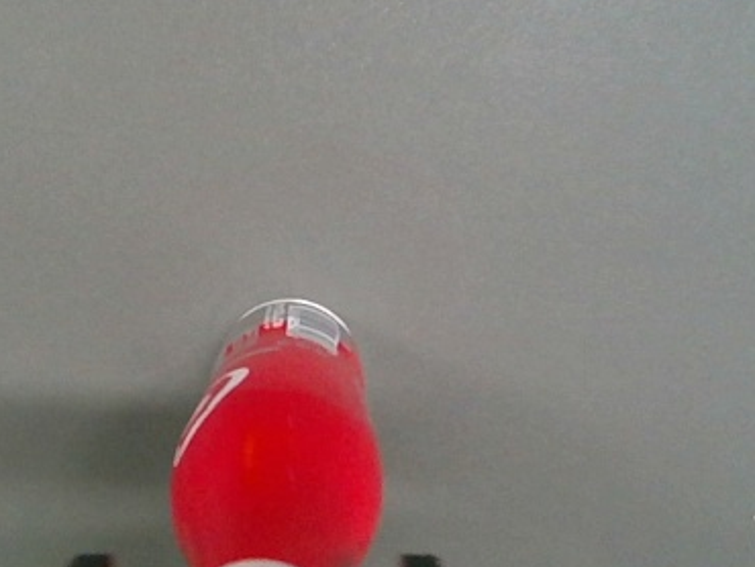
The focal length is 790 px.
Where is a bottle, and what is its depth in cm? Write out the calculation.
Pixel: (278, 461)
Opposite edges: (178, 539), (368, 545)
Size in pixels = √((368 - 178)² + (545 - 539)²) = 190 px
Real size ≈ 3.8 cm
Depth = focal length · real size / size in pixels = 790 · 3.8 / 190 = 15.8 cm
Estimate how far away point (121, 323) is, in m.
0.289
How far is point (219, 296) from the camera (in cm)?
28.7
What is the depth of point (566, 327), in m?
0.291
